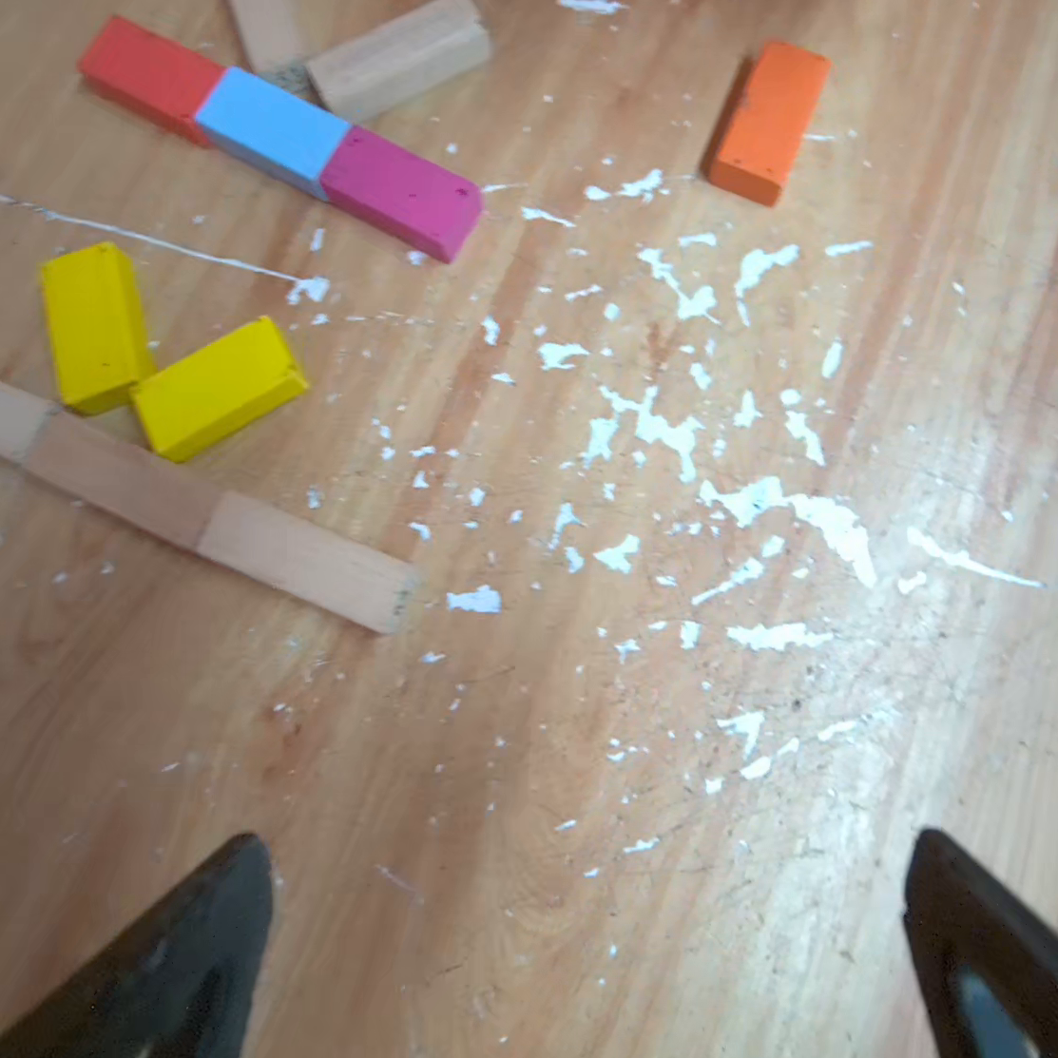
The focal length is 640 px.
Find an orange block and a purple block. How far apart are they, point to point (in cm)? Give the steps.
Orange block: at (769, 114), depth ≈ 26.4 cm
Purple block: at (382, 182), depth ≈ 25.9 cm
Difference across the image ≈ 16.0 cm
Depth difference = 26.4 - 25.9 = 0.5 cm
Distance = √(difference across the image² + depth difference²) = √(16.0² + 0.5²) = 16.0 cm
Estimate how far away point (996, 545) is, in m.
0.24
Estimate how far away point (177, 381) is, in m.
0.24
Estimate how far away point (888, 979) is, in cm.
21.2
